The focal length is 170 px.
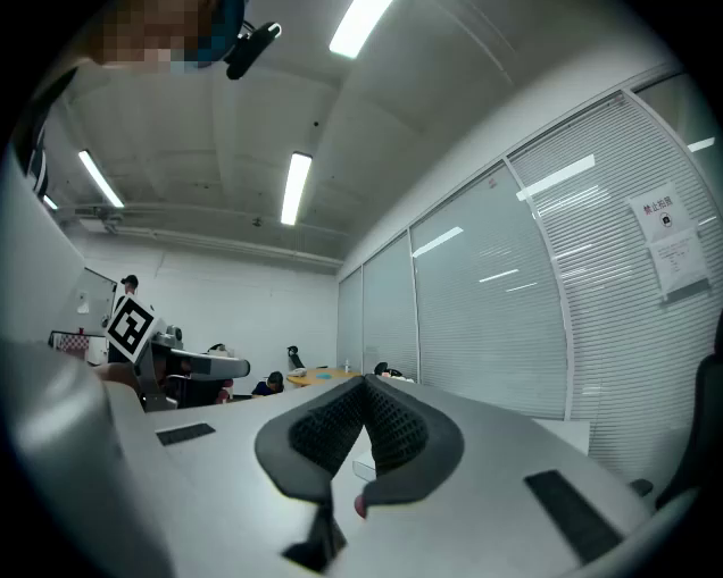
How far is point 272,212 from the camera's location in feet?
10.960

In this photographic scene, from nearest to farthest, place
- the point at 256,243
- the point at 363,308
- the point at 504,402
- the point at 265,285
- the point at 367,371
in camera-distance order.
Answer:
the point at 504,402 < the point at 367,371 < the point at 363,308 < the point at 256,243 < the point at 265,285

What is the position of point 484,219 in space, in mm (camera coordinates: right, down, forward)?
(896, -508, 1050)

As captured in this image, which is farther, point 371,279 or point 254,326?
point 254,326

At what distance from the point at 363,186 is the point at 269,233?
219.0 centimetres

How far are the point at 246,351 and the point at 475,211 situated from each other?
154.61 inches

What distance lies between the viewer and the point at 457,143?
1.237 meters

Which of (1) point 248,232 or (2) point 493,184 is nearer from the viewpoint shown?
(2) point 493,184

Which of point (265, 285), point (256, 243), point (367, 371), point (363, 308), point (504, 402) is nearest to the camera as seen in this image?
point (504, 402)

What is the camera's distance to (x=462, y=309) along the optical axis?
116.2 centimetres

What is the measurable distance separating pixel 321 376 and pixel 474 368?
1.802 metres

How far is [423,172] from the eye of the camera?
1666mm

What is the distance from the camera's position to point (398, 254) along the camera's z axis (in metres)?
1.964

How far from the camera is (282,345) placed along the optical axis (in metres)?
3.118

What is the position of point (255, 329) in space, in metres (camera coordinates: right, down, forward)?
(-2.059, 0.789, 2.989)

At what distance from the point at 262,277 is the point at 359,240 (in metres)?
2.159

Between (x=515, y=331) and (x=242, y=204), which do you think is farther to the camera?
(x=242, y=204)

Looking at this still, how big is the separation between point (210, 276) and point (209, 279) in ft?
0.248

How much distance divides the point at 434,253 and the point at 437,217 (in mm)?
361

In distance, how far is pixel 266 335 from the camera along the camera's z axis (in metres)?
3.051

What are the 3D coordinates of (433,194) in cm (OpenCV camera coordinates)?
(71.2, -93.6, 151.2)

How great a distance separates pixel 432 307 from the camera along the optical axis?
4.680ft

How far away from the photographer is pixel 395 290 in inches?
76.10
